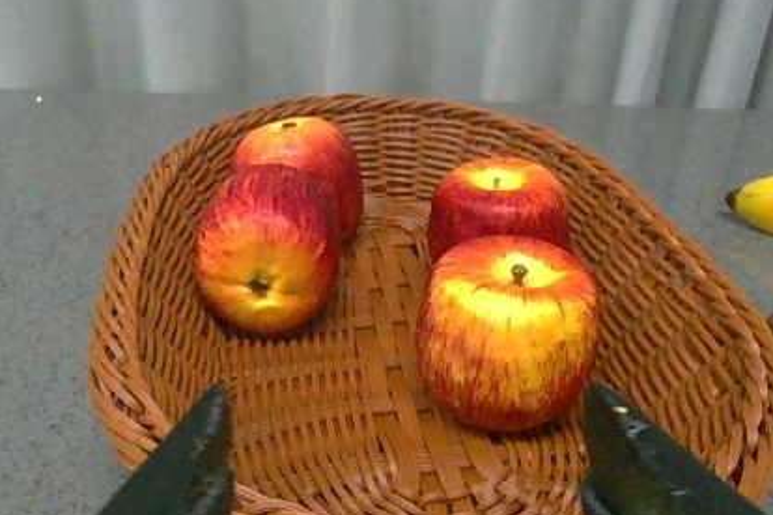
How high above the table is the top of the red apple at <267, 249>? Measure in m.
0.078 meters.
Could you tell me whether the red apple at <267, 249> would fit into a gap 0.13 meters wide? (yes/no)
Yes.
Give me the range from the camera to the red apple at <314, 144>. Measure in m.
0.375 meters.
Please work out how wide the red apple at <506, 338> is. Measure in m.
0.065 meters.
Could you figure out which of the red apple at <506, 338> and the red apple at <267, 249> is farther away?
The red apple at <267, 249>.
